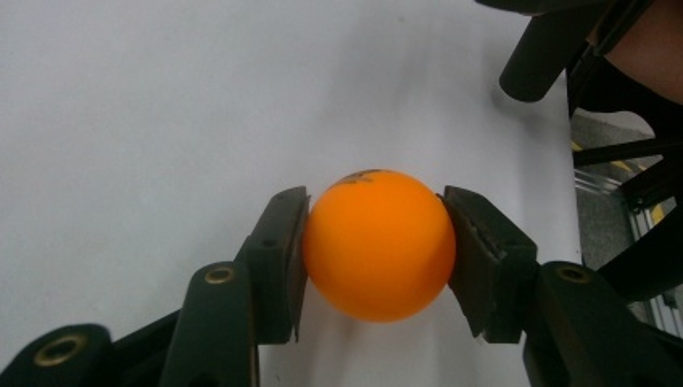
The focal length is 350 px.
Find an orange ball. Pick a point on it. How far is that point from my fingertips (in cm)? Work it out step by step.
Where the fingertips would meet: at (371, 216), depth ≈ 11.4 cm
Orange ball: at (377, 233), depth ≈ 7.0 cm
Ahead = object depth − fingertip depth = 7.0 − 11.4 = -4.4 cm
Right of the fingertips ≈ -0.2 cm
Down from the fingertips ≈ 0.0 cm
Straight-line distance = √(ahead² + right² + down²) = √((-4.4)² + (-0.2)² + 0.0²) = 4.4 cm
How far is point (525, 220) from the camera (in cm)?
15.5
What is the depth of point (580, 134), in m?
1.115
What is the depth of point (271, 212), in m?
0.085
